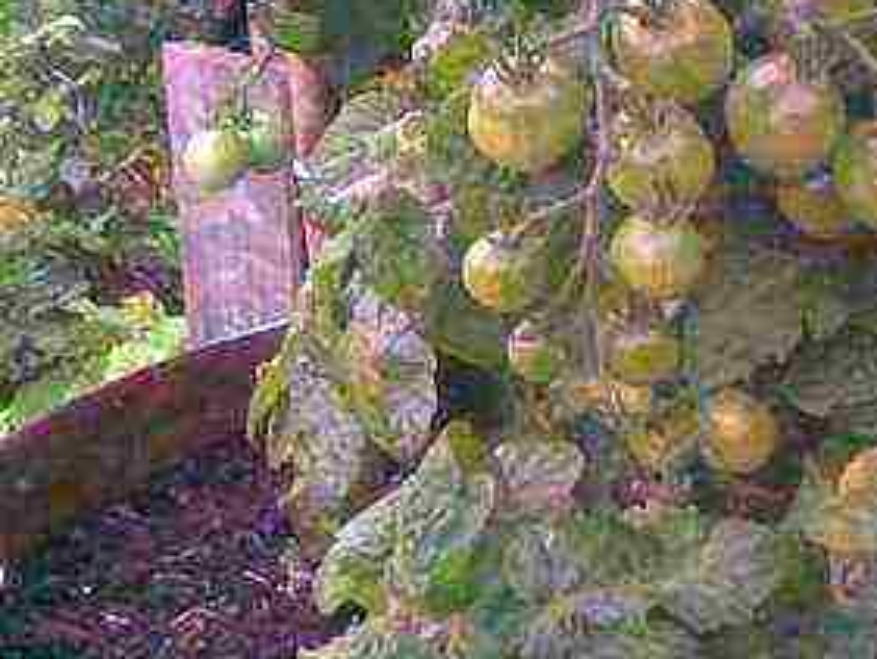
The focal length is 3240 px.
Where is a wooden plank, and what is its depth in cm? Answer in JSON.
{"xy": [235, 220], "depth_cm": 158.7}
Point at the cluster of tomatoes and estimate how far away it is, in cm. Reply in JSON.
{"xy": [769, 138], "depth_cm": 94.8}
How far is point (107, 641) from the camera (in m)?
1.283
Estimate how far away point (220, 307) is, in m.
1.631
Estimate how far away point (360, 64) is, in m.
1.171
